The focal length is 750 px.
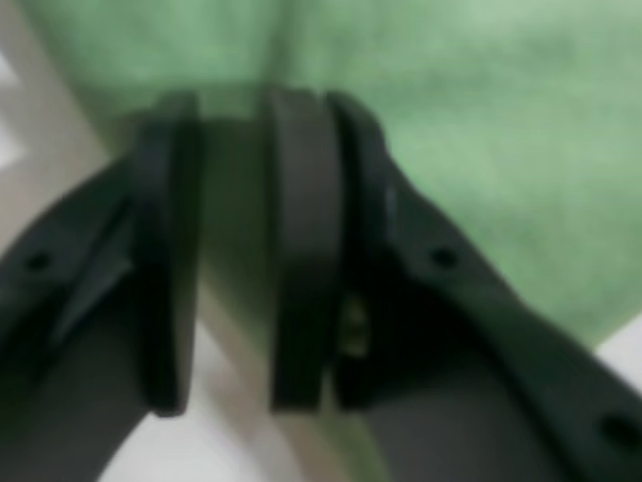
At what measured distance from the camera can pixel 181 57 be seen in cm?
11.4

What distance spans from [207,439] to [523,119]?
0.267 ft

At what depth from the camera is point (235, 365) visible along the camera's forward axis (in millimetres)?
139

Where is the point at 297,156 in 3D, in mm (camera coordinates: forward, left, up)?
(91, 3, 10)

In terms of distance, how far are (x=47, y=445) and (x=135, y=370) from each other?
1.9cm

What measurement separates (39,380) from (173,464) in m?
0.07

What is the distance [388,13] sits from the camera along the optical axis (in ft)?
0.41

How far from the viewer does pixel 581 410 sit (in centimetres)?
6.7

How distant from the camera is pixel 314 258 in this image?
0.09m

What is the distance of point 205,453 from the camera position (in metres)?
0.14

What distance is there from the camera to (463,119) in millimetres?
130

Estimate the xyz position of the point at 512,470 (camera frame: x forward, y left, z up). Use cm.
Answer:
(7.0, -1.7, -2.0)

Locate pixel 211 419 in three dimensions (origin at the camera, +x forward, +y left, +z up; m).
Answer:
(0.141, 0.021, -0.033)

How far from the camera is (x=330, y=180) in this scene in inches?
3.53

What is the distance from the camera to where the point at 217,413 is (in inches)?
5.54

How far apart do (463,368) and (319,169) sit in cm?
2.9
